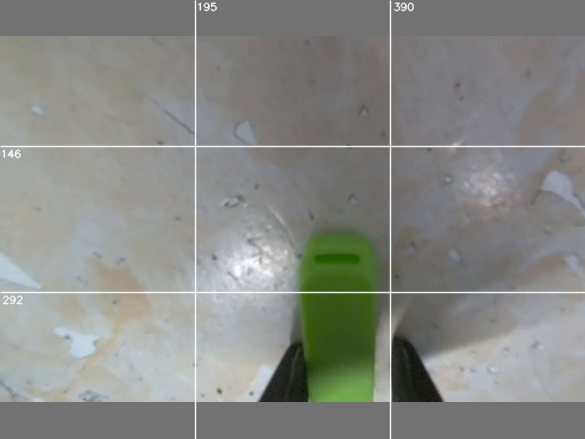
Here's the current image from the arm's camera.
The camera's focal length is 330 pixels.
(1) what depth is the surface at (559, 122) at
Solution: 5.8 centimeters.
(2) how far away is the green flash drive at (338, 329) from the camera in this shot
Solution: 8.1 centimeters, roughly.
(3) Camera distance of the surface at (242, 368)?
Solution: About 10.3 centimeters.
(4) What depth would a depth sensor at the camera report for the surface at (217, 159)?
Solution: It's about 7.2 centimeters away.
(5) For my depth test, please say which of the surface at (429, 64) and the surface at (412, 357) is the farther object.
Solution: Farther: the surface at (412, 357)
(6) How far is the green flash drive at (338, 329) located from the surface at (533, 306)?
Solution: Around 5.1 centimeters.
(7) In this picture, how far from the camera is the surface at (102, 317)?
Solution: Roughly 9.9 centimeters from the viewpoint.
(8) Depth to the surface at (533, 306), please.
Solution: The surface at (533, 306) sits about 8.0 centimeters away.
